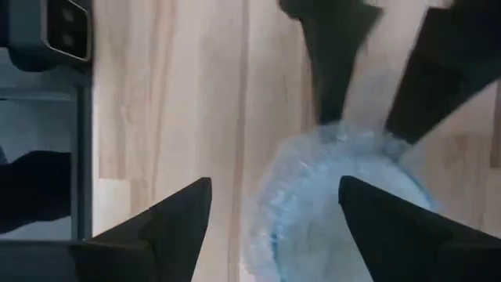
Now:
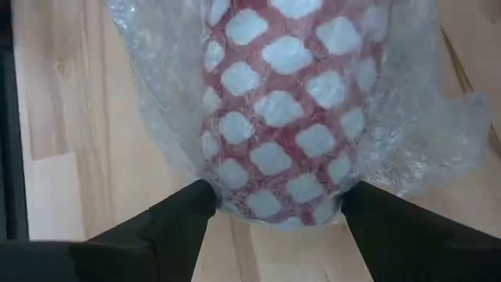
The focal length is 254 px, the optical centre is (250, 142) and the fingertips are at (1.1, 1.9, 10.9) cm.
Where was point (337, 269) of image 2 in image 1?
out of view
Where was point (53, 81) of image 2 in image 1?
[120, 122]
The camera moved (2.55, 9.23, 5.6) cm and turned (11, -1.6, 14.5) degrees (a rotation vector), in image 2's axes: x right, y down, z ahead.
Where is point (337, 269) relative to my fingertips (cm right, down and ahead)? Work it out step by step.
Same point in image 1: out of view, so can't triangulate
Estimated depth ≈ 13.8 cm
Right of the camera = (x − centre x) × depth / focal length = (337 − 250) × 13.8 / 254 = 4.7 cm
Down from the camera = (y − centre y) × depth / focal length = (269 − 142) × 13.8 / 254 = 6.9 cm
From the fingertips = (right, down, depth) − fingertips = (4.7, 6.9, 13.8) − (1.1, 1.9, 10.9) = (3.6, 5.0, 2.9) cm
Would the fingertips close on that exact spot? no
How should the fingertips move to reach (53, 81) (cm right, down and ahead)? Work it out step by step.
Same point in image 1: (120, 122)
Lens distortion: small
Corrected for the turn = (120, 122) rotated by (-11, 1.6, -14.5) degrees = (132, 203)
Shift in y = 203 − 81 = 122 px
Pixels from centre = 203 − 142 = 61 px
Depth = (focal length × move down − pixels from centre × move ahead) / shift = (254 × 9.23 − 61 × 5.6) / 122 = (2344.42 − 341.6) / 122 = 2002.82 / 122 = 16.4 cm
Right of the camera ≈ -12.9 cm
Down from the camera ≈ -3.9 cm
From the fingertips = (right, down, depth) − fingertips = (-12.9, -3.9, 16.4) − (1.1, 1.9, 10.9) = (-14.0, -5.8, 5.5) cm
Would the fingertips close on that exact spot? no
